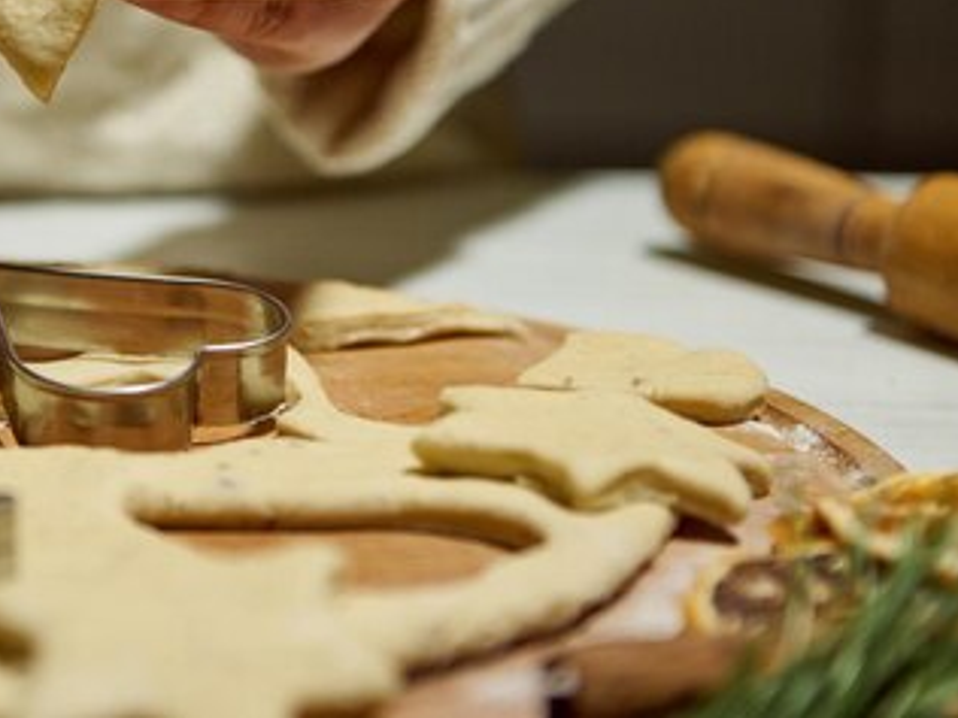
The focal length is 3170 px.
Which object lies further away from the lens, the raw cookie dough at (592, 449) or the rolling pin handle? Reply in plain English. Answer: That would be the rolling pin handle.
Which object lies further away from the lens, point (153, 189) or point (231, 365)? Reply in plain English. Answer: That would be point (153, 189).
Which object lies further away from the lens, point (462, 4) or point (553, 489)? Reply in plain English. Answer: That would be point (462, 4).
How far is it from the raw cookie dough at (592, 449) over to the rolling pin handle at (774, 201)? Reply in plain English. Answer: approx 0.220 meters
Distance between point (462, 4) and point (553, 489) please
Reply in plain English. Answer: The distance is about 0.195 meters.
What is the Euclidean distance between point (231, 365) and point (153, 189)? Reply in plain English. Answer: My estimate is 0.266 meters.
